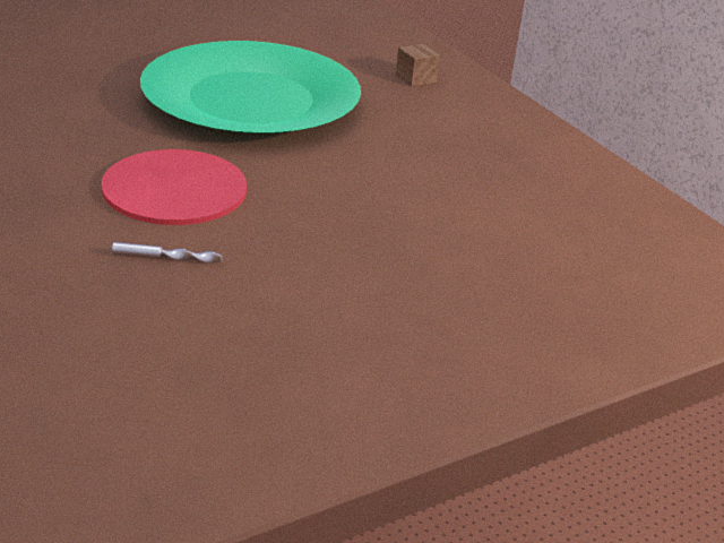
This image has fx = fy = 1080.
When the coaster at column 173, row 187 and the plate at column 250, row 86 are compared by distance to the camera, the closer is the coaster.
Seen from the camera, of pixel column 244, row 189 and the block at column 417, row 65 the further one is the block at column 417, row 65.
Of the two, pixel column 186, row 218 and pixel column 151, row 66, the farther is pixel column 151, row 66.
The camera sees pixel column 356, row 196 at a depth of 724 mm.
The estimated depth of pixel column 207, row 170 from the camera is 727 mm.
As far as I can tell, pixel column 334, row 83 is 845 mm from the camera.
The range from the camera to pixel column 11, row 155 is 729 mm.
The distance from the plate at column 250, row 86 to the coaster at column 173, row 187 is 169 mm.
